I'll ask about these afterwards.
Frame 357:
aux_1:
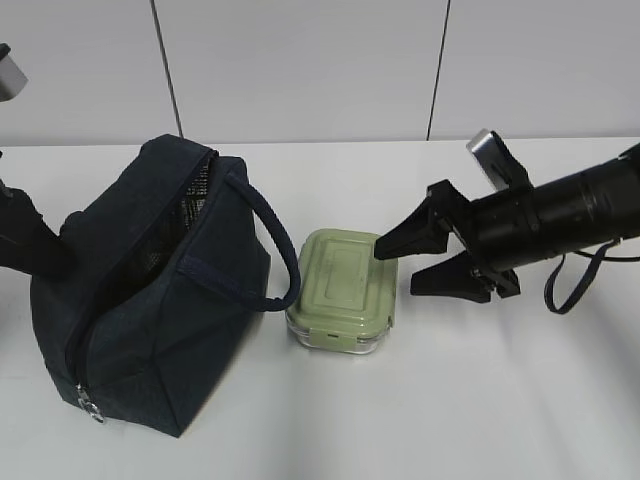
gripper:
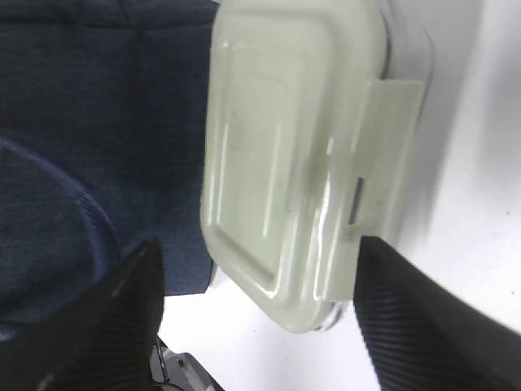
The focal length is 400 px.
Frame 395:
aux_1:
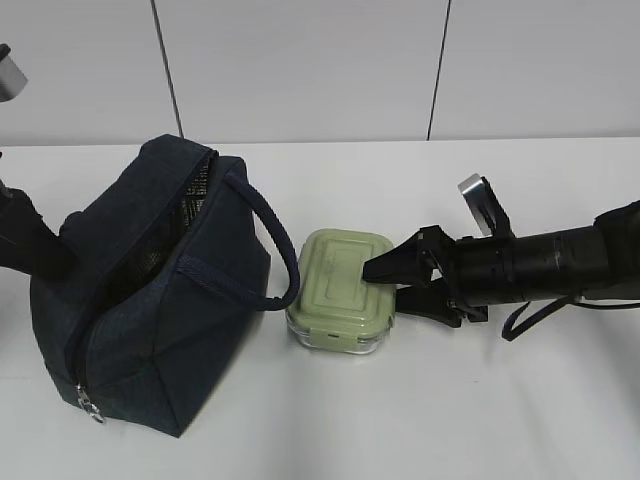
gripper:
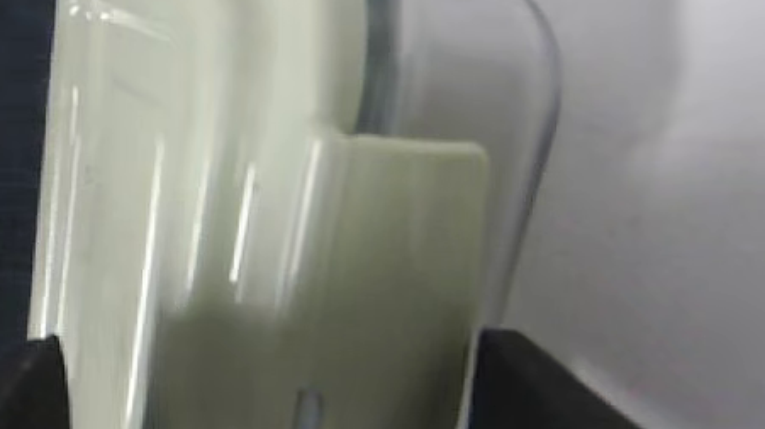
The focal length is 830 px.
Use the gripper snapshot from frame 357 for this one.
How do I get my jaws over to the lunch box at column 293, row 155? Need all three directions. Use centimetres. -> 1.4 to the right, 1.9 up, 4.3 forward
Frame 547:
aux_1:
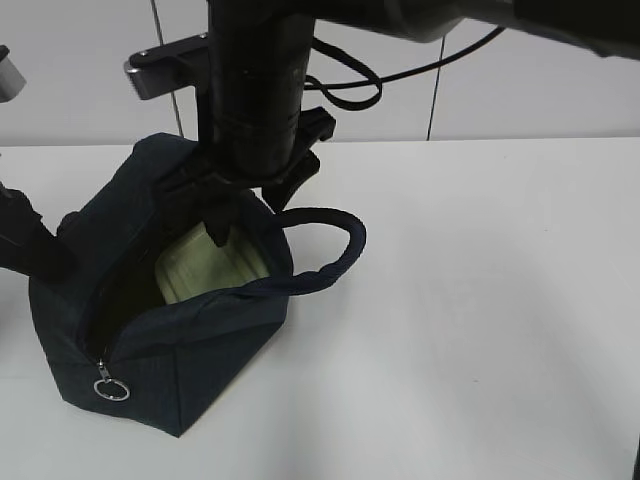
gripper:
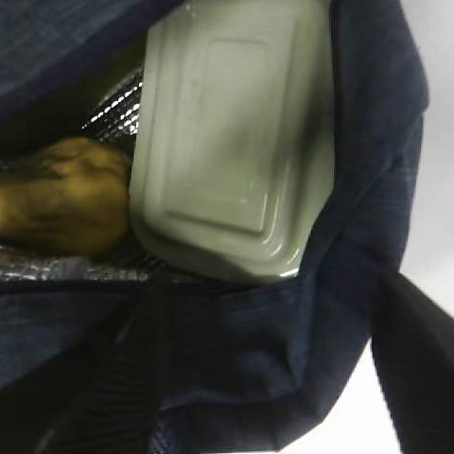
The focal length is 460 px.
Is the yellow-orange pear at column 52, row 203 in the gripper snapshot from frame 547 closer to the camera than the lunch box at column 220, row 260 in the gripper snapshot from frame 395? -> nope
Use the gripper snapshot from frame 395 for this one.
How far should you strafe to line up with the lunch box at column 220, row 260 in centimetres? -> 0.6 to the left
